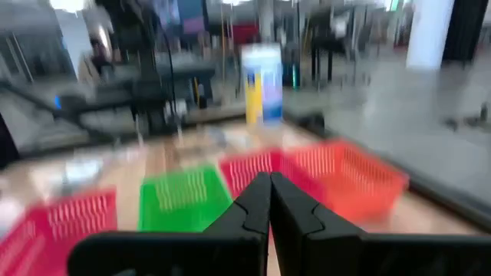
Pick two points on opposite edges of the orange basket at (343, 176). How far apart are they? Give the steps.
Actual size ≈ 16.6 cm
Edges: (293, 149), (391, 205)
Size in pixels = √((391 − 293)² + (205 − 149)²) = 113 px
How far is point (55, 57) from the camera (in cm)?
457.0
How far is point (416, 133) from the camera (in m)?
2.691
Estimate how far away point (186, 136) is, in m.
0.687
